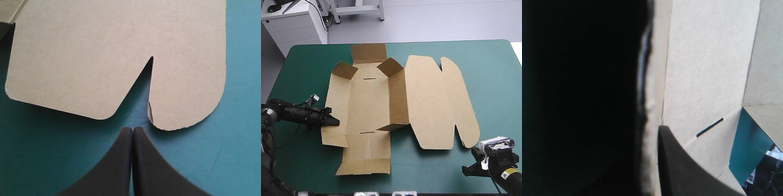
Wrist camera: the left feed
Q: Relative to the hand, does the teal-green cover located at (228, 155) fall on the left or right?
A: Right
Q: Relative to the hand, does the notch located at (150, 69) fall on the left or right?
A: Right
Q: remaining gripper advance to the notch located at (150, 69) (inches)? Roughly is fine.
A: Approx. 7 inches
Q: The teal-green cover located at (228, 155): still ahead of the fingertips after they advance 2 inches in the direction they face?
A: Yes
